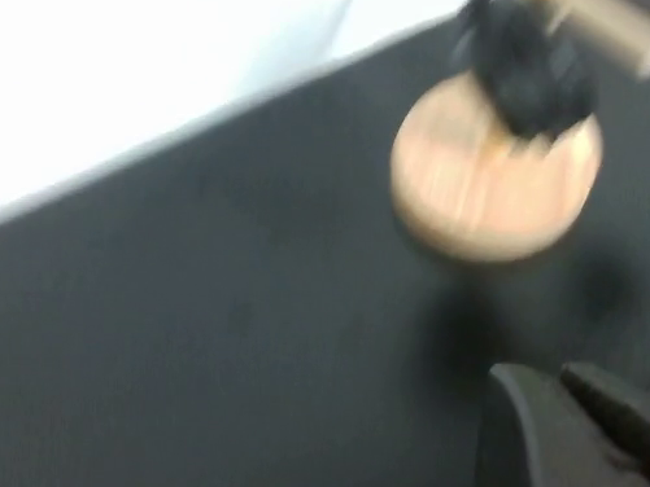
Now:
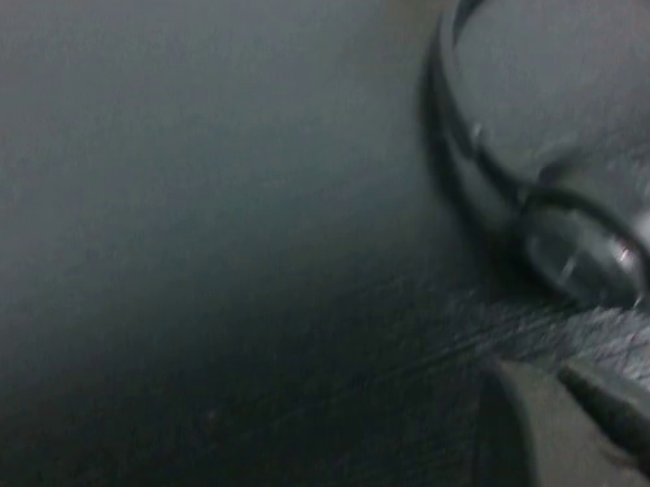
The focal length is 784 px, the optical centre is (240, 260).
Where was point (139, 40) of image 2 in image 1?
[259, 419]
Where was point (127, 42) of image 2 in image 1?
[248, 421]
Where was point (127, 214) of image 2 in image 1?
out of view
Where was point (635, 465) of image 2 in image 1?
on the gripper
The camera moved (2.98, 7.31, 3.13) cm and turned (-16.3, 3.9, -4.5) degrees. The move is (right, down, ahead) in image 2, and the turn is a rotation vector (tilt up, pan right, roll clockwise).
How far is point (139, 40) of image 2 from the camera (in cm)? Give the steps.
Match in image 1: (259, 419)
Lens distortion: small
Without the rotation = (259, 419) rotated by (16.3, -3.9, 4.5) degrees = (202, 193)
Parallax in y = 193 - 40 = 153 px
Pixels from centre = 193 - 260 = -67 px
Depth = (focal length * move down - pixels from centre * move ahead) / parallax = (784 * 7.31 - (-67) * 3.13) / 153 = (5731.04 - (-209.71)) / 153 = 5940.75 / 153 = 38.8 cm
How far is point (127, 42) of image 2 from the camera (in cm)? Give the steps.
Match in image 1: (248, 421)
Lens distortion: small
Without the rotation = (248, 421) rotated by (16.3, -3.9, 4.5) degrees = (191, 194)
Parallax in y = 194 - 42 = 152 px
Pixels from centre = 194 - 260 = -66 px
Depth = (focal length * move down - pixels from centre * move ahead) / parallax = (784 * 7.31 - (-66) * 3.13) / 152 = (5731.04 - (-206.58)) / 152 = 5937.62 / 152 = 39.1 cm
